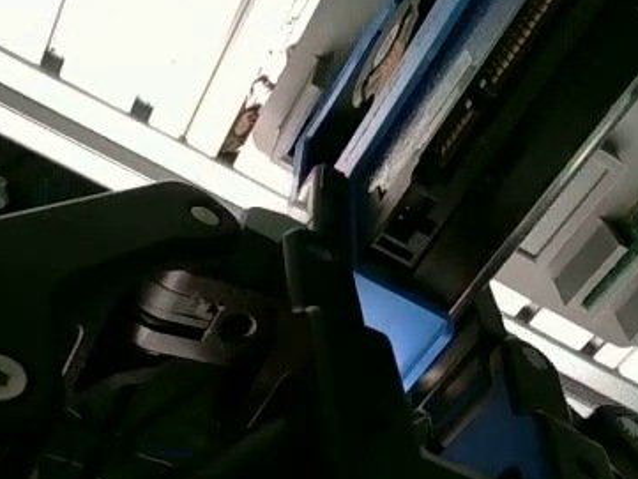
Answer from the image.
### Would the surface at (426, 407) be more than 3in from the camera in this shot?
yes

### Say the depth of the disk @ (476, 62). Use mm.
128mm

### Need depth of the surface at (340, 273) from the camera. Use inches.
4.5in

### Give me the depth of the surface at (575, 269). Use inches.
11.8in

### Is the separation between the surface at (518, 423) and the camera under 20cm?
yes

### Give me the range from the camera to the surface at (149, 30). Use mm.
286mm

